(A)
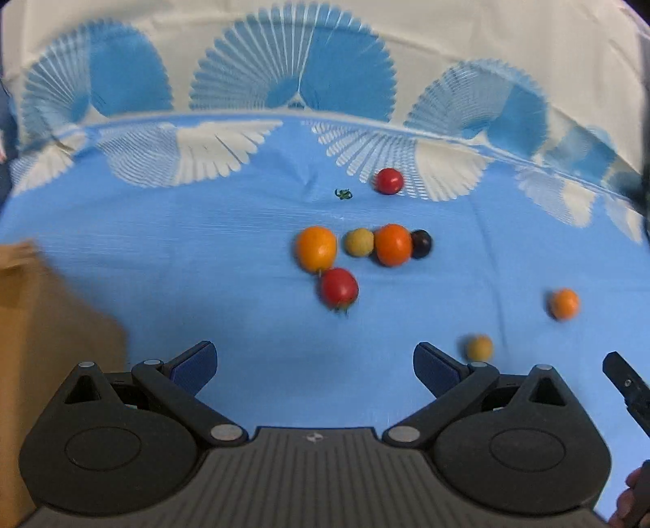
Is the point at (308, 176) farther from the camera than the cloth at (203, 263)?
Yes.
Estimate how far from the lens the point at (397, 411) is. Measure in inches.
Depth: 8.6 in.
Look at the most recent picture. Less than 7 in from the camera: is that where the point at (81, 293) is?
No.
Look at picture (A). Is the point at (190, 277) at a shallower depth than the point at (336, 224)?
Yes.
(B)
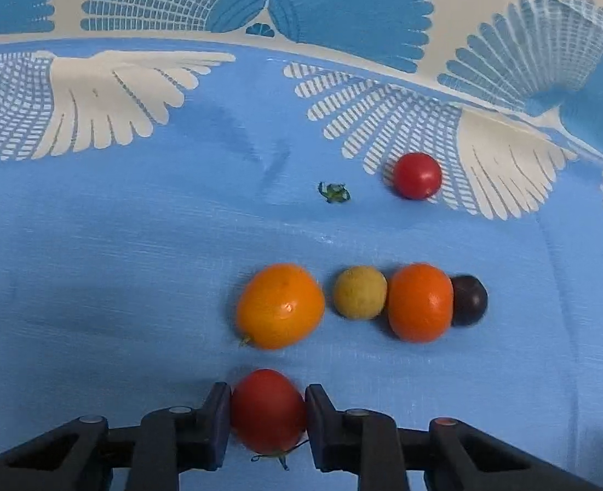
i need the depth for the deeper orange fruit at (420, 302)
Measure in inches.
Its depth is about 7.3 in.
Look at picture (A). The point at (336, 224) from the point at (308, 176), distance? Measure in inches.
About 2.7 in, straight-line.
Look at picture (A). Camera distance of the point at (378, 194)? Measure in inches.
It's 12.8 in away.
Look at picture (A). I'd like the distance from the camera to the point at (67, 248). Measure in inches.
Somewhere near 10.0 in.
